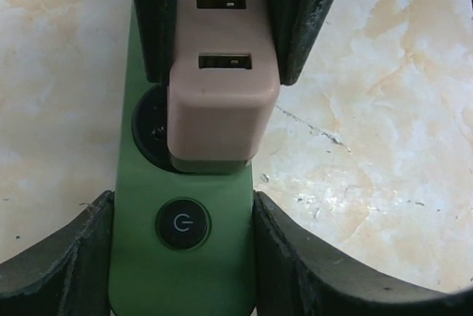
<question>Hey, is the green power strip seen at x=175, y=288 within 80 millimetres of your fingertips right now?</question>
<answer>yes</answer>
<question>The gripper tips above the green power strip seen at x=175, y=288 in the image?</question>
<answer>Yes.</answer>
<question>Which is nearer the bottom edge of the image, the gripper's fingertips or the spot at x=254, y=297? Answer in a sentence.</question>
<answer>The spot at x=254, y=297 is nearer the bottom of the image than the gripper's fingertips.</answer>
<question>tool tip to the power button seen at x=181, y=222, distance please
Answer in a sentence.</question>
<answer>The gap from the gripper tips to the power button seen at x=181, y=222 is around 0.025 metres.</answer>
